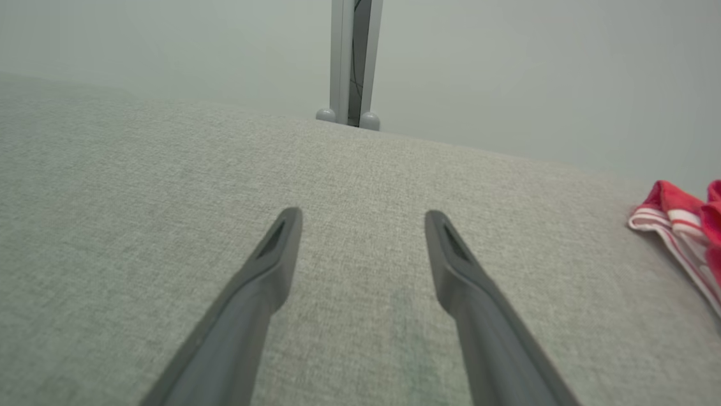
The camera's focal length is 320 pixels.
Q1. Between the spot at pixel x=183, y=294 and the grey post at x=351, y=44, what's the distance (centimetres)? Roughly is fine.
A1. 53

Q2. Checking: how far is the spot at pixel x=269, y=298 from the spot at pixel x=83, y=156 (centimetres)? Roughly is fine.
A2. 19

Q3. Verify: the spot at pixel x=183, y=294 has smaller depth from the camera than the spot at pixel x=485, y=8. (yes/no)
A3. Yes

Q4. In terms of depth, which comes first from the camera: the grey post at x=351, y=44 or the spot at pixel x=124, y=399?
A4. spot at pixel x=124, y=399

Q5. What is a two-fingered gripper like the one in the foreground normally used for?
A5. It is normally used for grasping and picking up objects.

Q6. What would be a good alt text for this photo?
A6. A robot gripper's two grey fingers reach over a grey textured surface, with a bunched red and white cloth at the right edge.

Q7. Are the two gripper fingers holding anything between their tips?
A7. No, there is nothing held between the fingertips.

